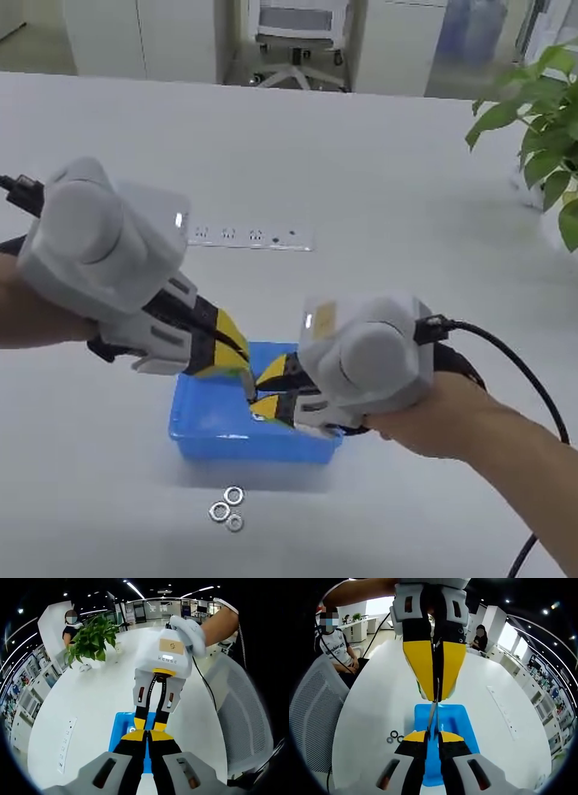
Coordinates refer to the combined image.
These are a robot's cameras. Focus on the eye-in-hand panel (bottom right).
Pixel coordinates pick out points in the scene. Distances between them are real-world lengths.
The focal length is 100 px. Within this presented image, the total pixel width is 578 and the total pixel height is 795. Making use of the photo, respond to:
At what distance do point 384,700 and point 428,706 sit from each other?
5.23 inches

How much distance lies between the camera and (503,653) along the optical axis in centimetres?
224.9

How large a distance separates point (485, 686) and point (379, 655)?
0.554 m

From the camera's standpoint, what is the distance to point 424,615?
0.208ft

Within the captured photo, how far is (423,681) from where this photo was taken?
2.73 inches

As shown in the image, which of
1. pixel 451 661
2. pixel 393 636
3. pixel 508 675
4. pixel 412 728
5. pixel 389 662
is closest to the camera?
pixel 451 661

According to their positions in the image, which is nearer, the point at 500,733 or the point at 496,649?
the point at 500,733

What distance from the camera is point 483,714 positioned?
0.294 metres

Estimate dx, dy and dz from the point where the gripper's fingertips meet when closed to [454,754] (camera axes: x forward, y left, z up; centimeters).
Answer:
(-6.5, -1.2, 1.0)

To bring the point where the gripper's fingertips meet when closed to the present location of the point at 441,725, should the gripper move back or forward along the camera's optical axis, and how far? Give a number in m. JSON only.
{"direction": "forward", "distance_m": 0.105}

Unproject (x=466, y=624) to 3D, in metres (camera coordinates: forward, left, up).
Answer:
(0.073, -0.030, 0.060)

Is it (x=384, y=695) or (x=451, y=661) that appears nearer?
(x=451, y=661)

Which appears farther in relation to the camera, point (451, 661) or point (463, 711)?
point (463, 711)

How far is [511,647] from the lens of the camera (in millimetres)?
3523

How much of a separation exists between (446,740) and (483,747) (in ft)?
0.691

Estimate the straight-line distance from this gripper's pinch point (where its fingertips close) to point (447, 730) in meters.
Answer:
0.113

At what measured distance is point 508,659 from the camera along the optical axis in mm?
2224

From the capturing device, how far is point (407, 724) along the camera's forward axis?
0.213 m

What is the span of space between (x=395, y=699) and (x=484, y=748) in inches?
11.49

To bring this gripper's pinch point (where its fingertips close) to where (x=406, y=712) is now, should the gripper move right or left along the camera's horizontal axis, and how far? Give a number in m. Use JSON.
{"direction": "left", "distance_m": 0.077}

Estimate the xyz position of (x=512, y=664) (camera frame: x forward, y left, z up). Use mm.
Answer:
(2248, -2522, 768)

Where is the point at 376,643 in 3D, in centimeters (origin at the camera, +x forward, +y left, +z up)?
(216.7, 167.0, 130.0)

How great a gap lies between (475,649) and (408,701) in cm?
219.5

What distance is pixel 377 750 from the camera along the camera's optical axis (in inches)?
5.66

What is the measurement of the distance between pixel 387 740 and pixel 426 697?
17.4 cm

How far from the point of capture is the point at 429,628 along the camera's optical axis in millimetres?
65

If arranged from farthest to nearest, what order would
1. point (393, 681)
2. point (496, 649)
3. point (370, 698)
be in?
point (496, 649)
point (393, 681)
point (370, 698)
